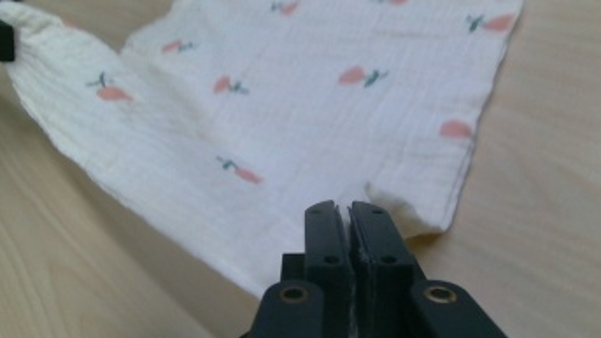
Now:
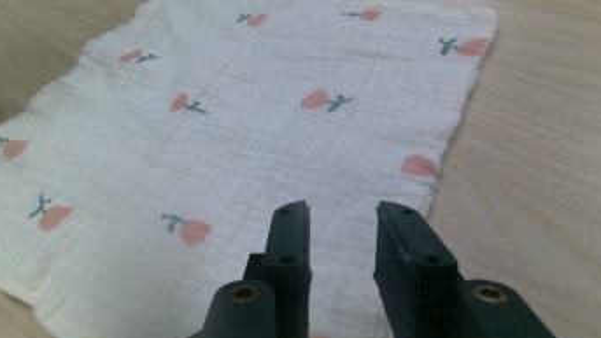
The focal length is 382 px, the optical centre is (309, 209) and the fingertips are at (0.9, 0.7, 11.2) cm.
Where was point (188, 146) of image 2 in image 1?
[234, 123]
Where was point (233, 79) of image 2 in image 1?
[271, 62]
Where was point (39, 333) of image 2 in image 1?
[105, 290]
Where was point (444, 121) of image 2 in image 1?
[477, 90]
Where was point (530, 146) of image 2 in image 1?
[561, 112]
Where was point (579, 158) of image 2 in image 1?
out of view
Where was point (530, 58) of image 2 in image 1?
[556, 32]
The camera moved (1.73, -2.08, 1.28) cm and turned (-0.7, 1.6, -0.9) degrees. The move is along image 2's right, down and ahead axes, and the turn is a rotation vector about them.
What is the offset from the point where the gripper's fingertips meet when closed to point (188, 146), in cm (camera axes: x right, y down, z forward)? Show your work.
In image 1: (234, 123)
Lens distortion: small
Without the rotation = (234, 123) rotated by (0.7, -1.6, 0.9) degrees = (224, 116)
Shift in x = 224 - 188 = 36 px
Pixels from centre = 224 - 309 = -85 px
Depth = (focal length × move right - pixels from centre × move ahead) / shift = (382 × 1.73 - (-85) × 1.28) / 36 = (660.86 - (-108.8)) / 36 = 769.66 / 36 = 21.4 cm
Right of the camera = (x - centre x) × depth / focal length = (188 - 309) × 21.4 / 382 = -6.8 cm
Down from the camera = (y - centre y) × depth / focal length = (146 - 209) × 21.4 / 382 = -3.5 cm
From the fingertips = (right, down, depth) - fingertips = (-6.8, -3.5, 21.4) - (0.9, 0.7, 11.2) = (-7.7, -4.2, 10.2) cm
Between the fingers? no
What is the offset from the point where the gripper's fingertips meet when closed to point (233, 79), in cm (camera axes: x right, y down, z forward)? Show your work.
In image 1: (271, 62)
Lens distortion: small
Without the rotation = (271, 62) rotated by (0.7, -1.6, 0.9) degrees = (262, 55)
Shift in x = 262 - 233 = 29 px
Pixels from centre = 262 - 309 = -47 px
Depth = (focal length × move right - pixels from centre × move ahead) / shift = (382 × 1.73 - (-47) × 1.28) / 29 = (660.86 - (-60.16)) / 29 = 721.02 / 29 = 24.9 cm
Right of the camera = (x - centre x) × depth / focal length = (233 - 309) × 24.9 / 382 = -5.0 cm
Down from the camera = (y - centre y) × depth / focal length = (79 - 209) × 24.9 / 382 = -8.5 cm
From the fingertips = (right, down, depth) - fingertips = (-5.0, -8.5, 24.9) - (0.9, 0.7, 11.2) = (-5.9, -9.2, 13.7) cm
Between the fingers? no
